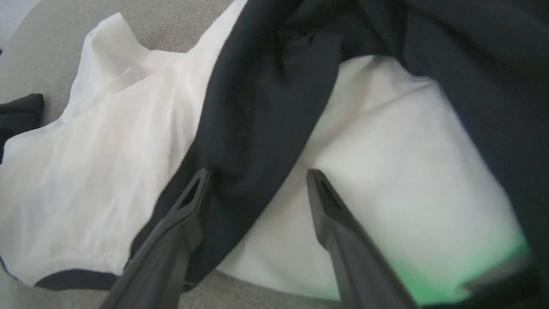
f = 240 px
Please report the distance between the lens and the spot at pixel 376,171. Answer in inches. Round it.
4in

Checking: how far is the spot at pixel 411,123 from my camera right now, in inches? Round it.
4in

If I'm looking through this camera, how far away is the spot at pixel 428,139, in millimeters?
99mm

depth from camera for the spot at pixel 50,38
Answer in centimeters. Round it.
30cm

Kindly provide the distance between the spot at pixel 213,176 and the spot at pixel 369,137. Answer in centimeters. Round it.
7cm

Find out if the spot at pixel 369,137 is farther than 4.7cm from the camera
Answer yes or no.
yes

